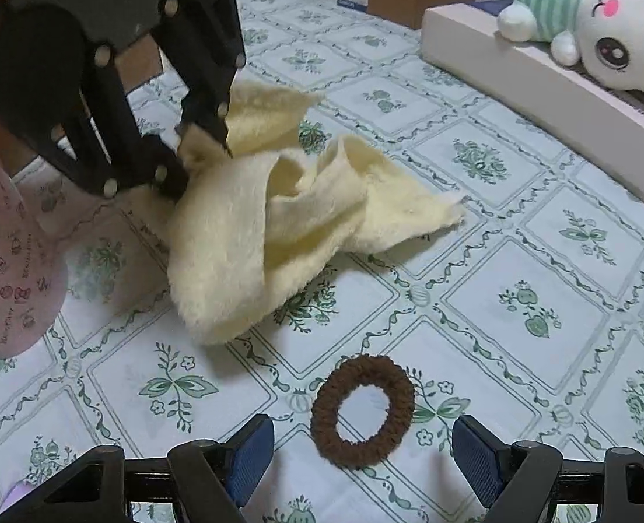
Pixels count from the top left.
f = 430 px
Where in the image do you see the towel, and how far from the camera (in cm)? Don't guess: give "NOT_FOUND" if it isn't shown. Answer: (246, 219), 17.9 cm
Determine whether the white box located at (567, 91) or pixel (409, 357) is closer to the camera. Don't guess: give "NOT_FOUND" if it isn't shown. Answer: pixel (409, 357)
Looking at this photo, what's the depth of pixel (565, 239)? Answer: approx. 26.5 cm
